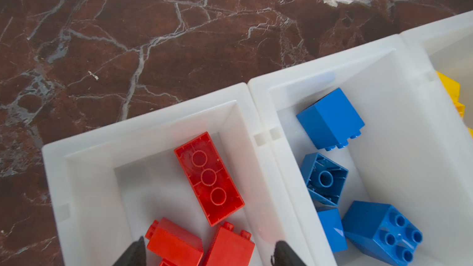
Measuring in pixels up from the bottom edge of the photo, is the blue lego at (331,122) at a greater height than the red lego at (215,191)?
yes
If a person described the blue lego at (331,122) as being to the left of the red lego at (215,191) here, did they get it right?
no
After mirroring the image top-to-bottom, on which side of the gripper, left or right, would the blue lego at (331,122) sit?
right
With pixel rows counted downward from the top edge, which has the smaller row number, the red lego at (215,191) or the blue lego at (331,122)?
the blue lego
